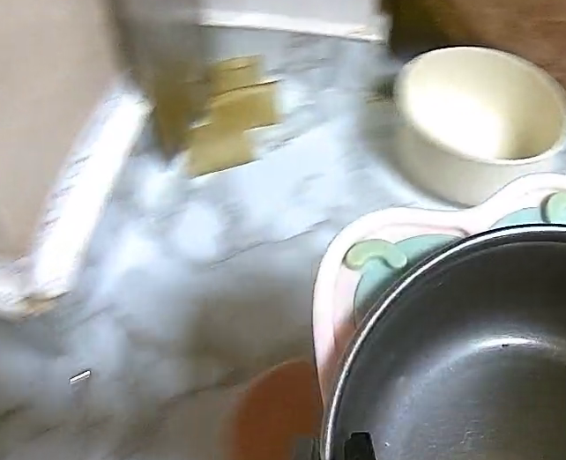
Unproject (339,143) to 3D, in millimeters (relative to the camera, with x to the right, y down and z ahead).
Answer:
(39, -61, 458)

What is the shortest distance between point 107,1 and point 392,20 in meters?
0.21

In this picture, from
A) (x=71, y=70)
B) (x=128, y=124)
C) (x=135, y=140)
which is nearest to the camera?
(x=71, y=70)

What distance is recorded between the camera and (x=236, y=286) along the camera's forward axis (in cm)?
38.5

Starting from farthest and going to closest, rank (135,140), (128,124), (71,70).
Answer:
1. (135,140)
2. (128,124)
3. (71,70)

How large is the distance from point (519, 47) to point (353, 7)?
119 mm

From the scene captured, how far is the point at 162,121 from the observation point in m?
0.42

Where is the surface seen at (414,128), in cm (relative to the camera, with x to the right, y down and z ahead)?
(7.8, -6.2, 38.8)

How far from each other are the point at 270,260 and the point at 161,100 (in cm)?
12.4

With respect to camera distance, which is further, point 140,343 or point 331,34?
point 331,34

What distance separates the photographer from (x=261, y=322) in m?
0.37

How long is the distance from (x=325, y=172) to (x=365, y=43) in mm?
97

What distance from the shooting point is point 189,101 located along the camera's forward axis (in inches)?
17.49

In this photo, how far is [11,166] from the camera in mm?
291

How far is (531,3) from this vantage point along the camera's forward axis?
0.40 m

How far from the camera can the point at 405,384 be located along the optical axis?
0.532ft

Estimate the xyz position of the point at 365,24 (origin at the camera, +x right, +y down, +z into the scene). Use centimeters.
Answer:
(5.6, -14.6, 44.8)

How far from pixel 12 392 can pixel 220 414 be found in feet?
0.40

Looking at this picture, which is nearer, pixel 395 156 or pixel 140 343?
pixel 140 343

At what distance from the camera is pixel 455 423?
6.42 inches

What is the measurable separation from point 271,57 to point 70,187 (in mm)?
191

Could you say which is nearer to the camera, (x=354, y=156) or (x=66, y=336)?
(x=66, y=336)

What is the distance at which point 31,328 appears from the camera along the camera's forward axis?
14.39 inches
